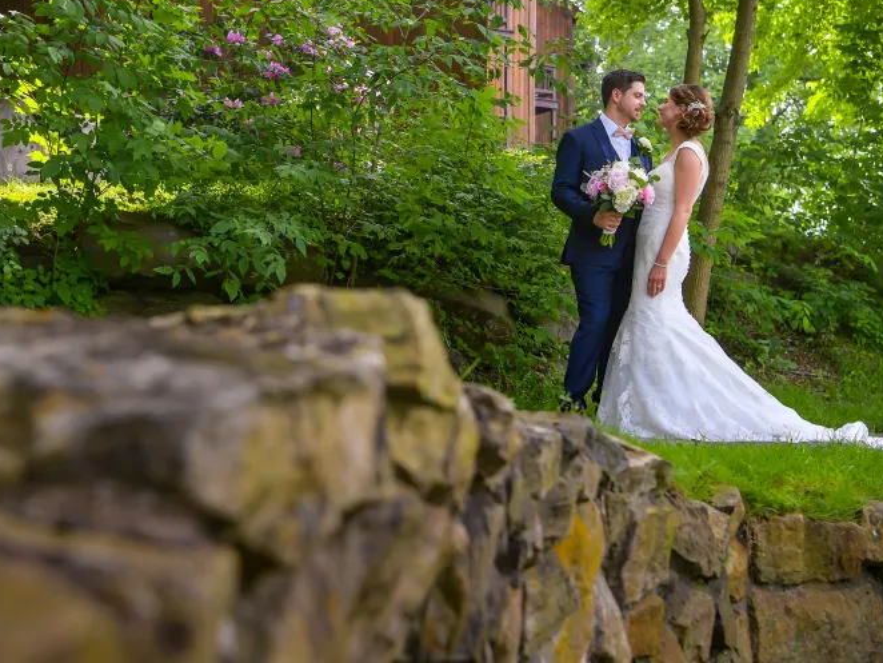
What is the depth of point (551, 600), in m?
2.699
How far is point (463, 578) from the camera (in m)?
2.119
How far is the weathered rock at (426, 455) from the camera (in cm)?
182.1
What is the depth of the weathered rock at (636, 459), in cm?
363.9
